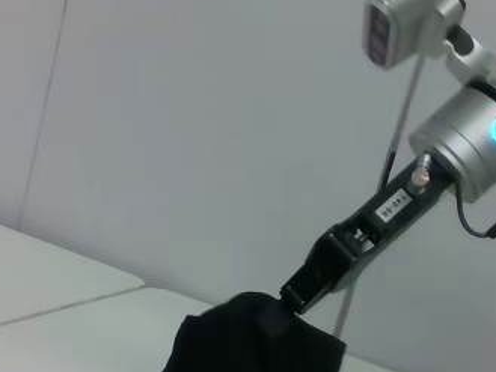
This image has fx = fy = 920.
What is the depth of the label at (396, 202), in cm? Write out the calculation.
Actual size ≈ 2.2 cm
Endpoints: (380, 218), (406, 194)
Size in pixels = √((406 − 380)² + (218 − 194)²) = 35 px
Depth = focal length × actual size ÷ size in pixels = 920 × 2.2 ÷ 35 = 57.8 cm
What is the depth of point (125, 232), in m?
0.976
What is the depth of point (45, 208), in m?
1.009
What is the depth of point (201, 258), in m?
0.948
